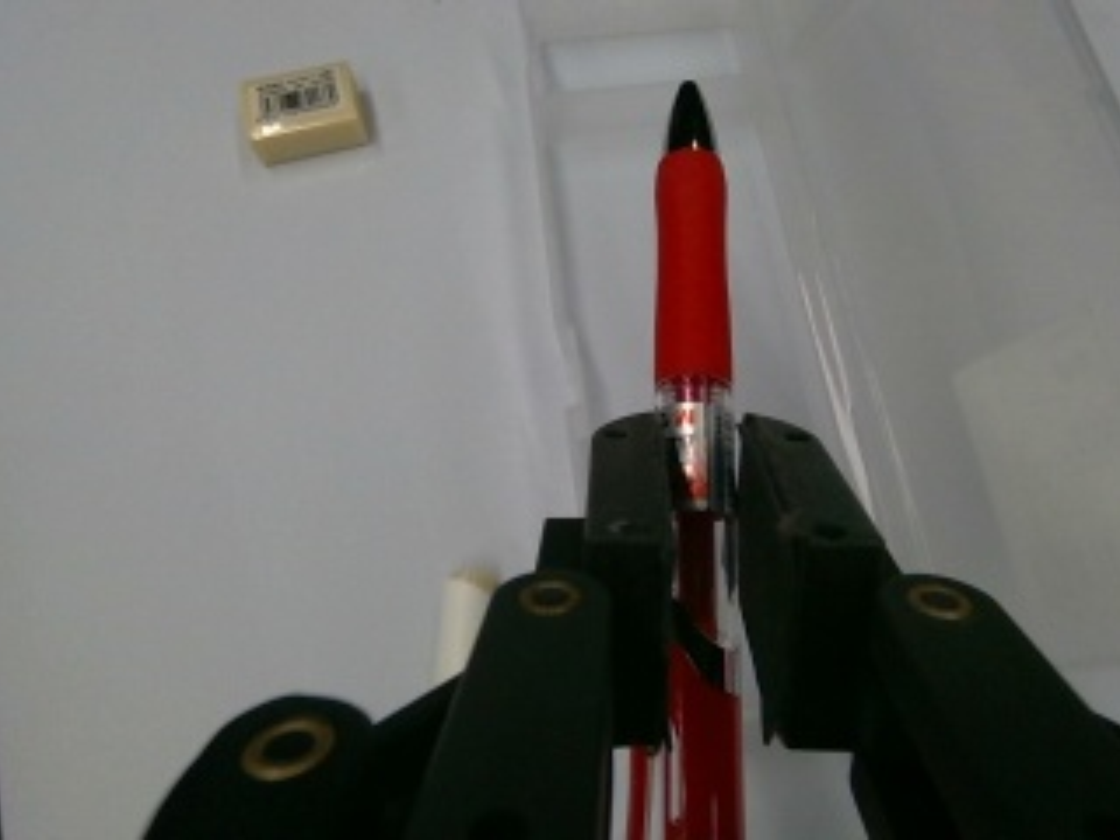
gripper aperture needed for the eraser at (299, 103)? approx. 3.2 centimeters
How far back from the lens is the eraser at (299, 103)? approx. 22.1 centimeters
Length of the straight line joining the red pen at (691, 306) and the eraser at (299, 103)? approx. 17.8 centimeters
